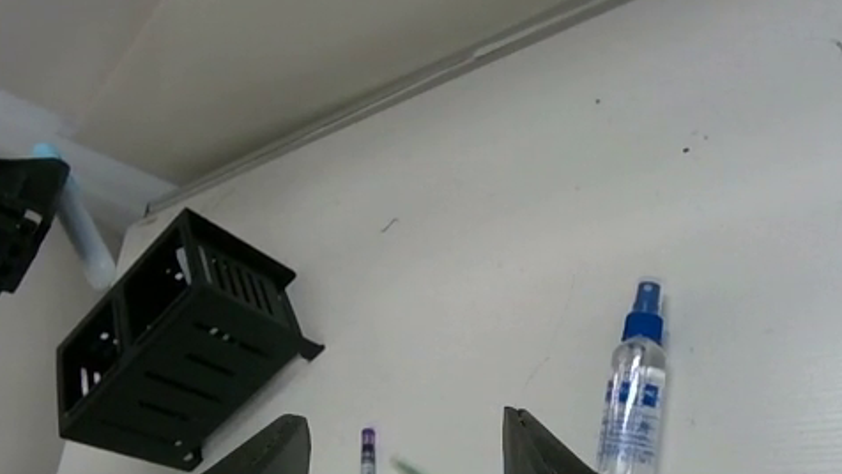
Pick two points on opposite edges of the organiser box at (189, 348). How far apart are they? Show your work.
True span ≈ 21.9 cm
Opposite edges: (99, 449), (271, 258)
Span in the image = √((271 - 99)² + (449 - 258)²) = 257 px
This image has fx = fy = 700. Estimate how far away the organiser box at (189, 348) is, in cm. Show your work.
Distance = focal length × true span / span in the image = 700 × 21.9 / 257 = 59.6 cm
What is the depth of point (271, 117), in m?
0.803
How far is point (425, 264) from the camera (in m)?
0.575
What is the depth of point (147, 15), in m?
0.678
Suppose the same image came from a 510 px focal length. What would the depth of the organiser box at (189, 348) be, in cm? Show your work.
Distance = focal length × true span / span in the image = 510 × 21.9 / 257 = 43.5 cm
